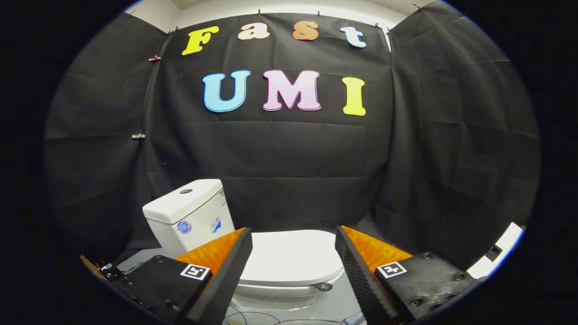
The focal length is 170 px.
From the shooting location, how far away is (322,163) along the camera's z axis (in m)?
1.061

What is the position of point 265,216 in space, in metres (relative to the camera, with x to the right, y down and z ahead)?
(-0.157, 0.411, 1.083)

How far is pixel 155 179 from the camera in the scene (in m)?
0.929

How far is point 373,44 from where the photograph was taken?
1.005 metres

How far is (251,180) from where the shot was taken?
103.4 cm

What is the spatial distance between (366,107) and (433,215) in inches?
35.98

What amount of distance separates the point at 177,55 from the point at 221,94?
0.632m

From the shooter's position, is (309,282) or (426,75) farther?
(426,75)

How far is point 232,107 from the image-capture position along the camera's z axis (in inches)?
38.23

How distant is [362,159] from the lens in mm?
1090

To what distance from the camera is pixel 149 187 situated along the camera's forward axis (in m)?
0.903

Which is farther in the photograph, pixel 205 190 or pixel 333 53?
pixel 333 53

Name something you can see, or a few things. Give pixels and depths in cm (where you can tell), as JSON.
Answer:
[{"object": "white tank", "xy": [187, 215], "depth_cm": 38.4}, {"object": "round button", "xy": [185, 191], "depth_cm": 49.1}, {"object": "white toilet", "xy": [269, 275], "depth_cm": 40.4}, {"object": "black cloth wall", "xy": [280, 165], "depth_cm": 103.7}, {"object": "pale floor", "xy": [334, 302]}, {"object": "pale wall", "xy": [290, 2]}]

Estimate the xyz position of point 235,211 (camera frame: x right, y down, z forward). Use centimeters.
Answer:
(-35.2, 36.8, 105.5)

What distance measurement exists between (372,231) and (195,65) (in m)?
1.913

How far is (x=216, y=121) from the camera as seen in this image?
967mm

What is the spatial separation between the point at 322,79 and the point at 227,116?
680 mm

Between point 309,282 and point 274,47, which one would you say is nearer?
point 309,282
